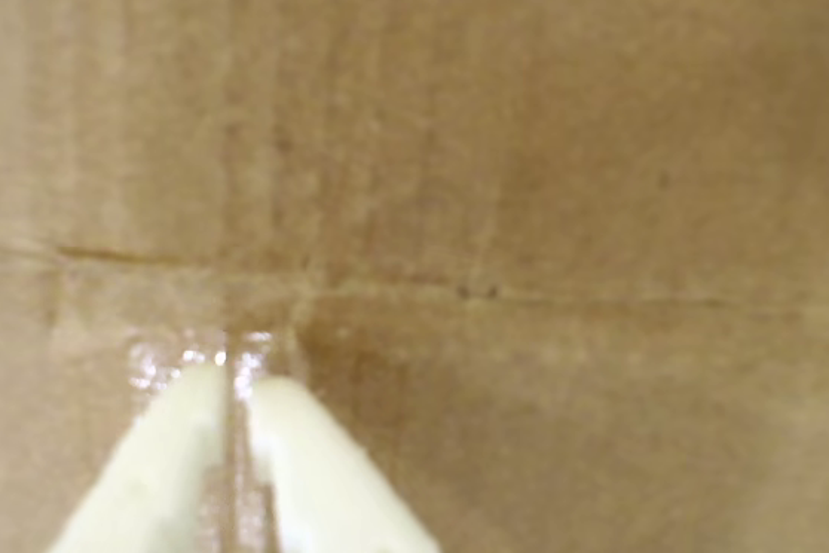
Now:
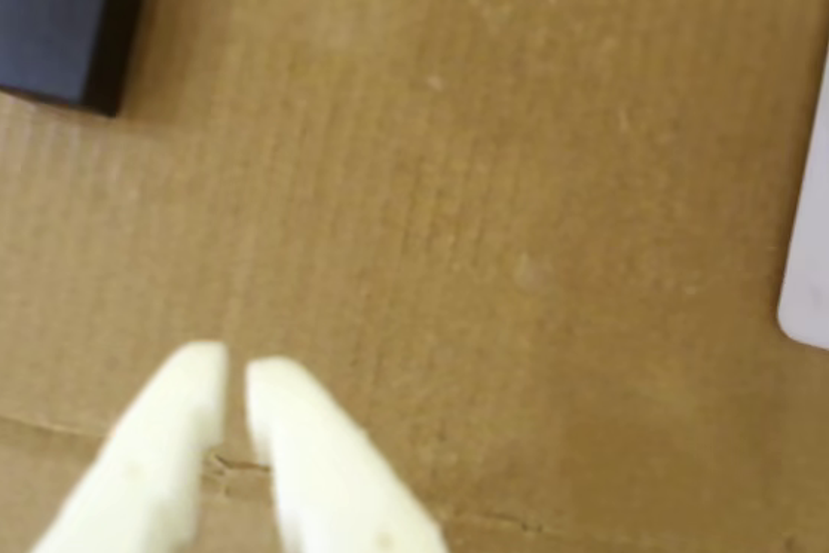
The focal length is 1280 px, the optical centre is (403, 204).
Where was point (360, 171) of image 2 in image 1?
out of view
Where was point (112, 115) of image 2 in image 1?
out of view
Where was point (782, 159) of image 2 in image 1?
out of view
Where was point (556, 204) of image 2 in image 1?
out of view
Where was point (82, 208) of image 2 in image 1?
out of view
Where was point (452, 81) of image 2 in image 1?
out of view
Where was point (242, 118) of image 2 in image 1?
out of view
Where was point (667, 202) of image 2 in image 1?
out of view
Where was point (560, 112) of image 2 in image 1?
out of view
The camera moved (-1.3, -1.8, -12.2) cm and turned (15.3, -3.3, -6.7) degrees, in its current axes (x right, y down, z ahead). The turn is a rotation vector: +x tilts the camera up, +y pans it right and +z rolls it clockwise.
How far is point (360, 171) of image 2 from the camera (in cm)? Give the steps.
Match in image 1: out of view, so can't triangulate
Estimated depth ~ 24.4 cm
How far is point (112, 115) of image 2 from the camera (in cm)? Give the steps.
Match in image 1: out of view, so can't triangulate
Estimated depth ~ 24.2 cm
